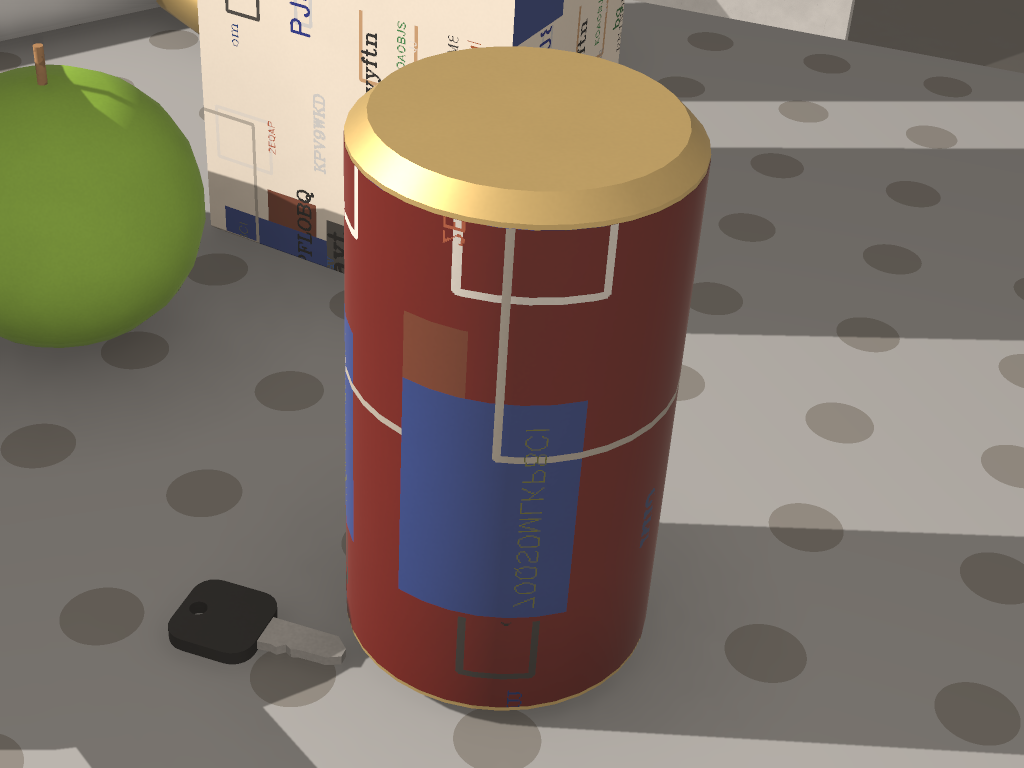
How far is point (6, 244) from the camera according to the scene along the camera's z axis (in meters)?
0.39

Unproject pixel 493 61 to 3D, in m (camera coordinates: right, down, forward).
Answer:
(-0.004, -0.061, 0.302)

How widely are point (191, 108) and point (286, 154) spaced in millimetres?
110

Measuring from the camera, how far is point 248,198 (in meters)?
0.47

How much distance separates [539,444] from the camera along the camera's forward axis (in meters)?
0.29

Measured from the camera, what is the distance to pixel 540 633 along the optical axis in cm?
31.5

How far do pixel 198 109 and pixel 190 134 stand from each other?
0.02m

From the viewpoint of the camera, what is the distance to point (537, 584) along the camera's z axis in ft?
1.01

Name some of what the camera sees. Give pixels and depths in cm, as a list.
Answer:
- key (244, 627): 34.3 cm

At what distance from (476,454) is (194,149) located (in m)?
0.27

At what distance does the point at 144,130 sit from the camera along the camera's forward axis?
0.40m

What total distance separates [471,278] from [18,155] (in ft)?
0.55

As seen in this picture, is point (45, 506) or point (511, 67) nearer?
point (511, 67)

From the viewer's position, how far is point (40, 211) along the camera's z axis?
1.260 feet

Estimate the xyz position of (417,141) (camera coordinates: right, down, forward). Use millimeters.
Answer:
(-16, -42, 274)

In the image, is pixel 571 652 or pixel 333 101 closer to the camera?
pixel 571 652

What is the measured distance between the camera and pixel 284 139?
0.45 m

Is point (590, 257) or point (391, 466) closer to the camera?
point (590, 257)
